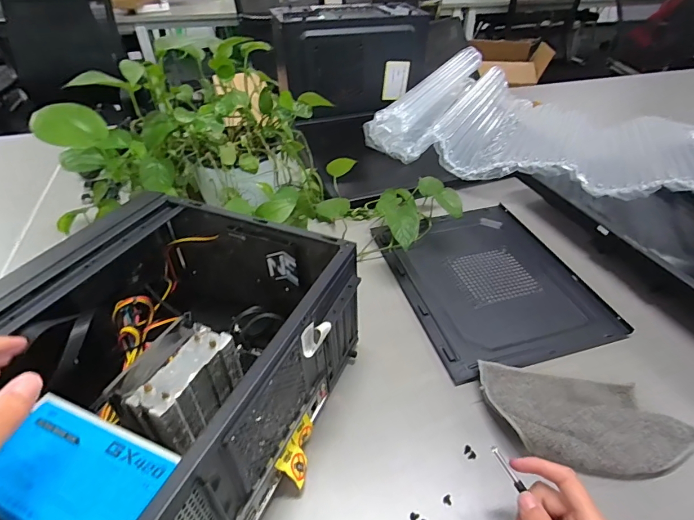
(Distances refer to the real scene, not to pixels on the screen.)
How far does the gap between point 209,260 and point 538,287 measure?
47.9cm

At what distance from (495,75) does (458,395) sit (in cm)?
89.5

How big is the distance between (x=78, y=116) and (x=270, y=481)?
1.665 feet

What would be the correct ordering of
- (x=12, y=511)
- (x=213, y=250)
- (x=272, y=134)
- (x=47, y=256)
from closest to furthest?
(x=12, y=511) → (x=47, y=256) → (x=213, y=250) → (x=272, y=134)

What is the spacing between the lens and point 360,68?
0.998m

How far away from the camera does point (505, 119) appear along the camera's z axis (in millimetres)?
1022

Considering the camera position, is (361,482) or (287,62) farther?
(287,62)

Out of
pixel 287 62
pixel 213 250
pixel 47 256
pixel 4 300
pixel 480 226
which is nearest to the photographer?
pixel 4 300

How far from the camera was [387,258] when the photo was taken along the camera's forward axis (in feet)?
2.285

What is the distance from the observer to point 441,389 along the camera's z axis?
1.669ft

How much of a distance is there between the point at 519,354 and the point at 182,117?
0.550m

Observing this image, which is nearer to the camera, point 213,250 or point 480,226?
point 213,250

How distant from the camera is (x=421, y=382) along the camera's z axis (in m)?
0.519

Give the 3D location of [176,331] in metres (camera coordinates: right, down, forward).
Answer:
(-0.159, 0.067, 0.400)

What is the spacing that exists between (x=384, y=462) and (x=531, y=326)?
0.284 meters

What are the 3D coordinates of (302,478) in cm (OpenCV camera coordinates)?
(-4.3, 21.2, 41.0)

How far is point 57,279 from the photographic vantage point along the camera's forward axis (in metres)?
0.433

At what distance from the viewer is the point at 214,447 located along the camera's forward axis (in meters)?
0.294

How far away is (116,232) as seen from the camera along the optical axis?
485 millimetres

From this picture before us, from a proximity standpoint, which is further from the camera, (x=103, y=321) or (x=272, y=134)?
(x=272, y=134)

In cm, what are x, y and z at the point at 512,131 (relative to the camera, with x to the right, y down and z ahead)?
(40.1, -30.9, 100.0)

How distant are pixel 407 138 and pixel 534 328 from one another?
20.25 inches

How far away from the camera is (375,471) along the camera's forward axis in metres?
0.435
